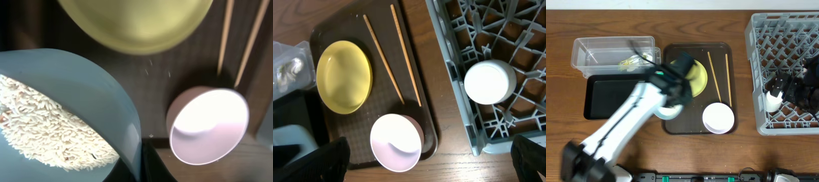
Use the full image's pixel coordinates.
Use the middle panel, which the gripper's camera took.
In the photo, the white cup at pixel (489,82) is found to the right of the gripper.
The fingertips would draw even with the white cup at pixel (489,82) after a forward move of 12.4 centimetres.
